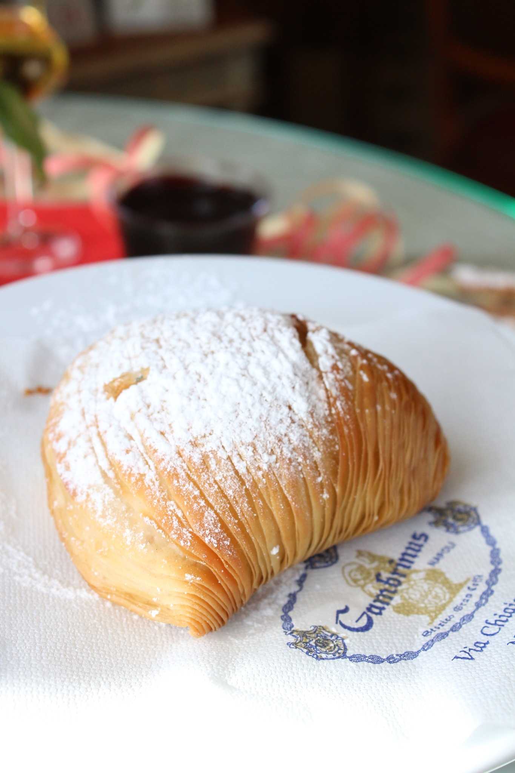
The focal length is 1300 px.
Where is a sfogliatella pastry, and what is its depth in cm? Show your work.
Location: (228, 458)
Opposite edges: (48, 495), (432, 414)
Size in the image = √((432 − 48)² + (495 − 414)²) = 392 px
Actual size ≈ 10.5 cm
Distance from the camera = focal length × actual size / size in the image = 1300 × 10.5 / 392 = 34.8 cm
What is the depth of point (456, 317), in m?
0.44
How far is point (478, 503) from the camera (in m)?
0.38
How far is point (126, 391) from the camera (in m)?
0.35
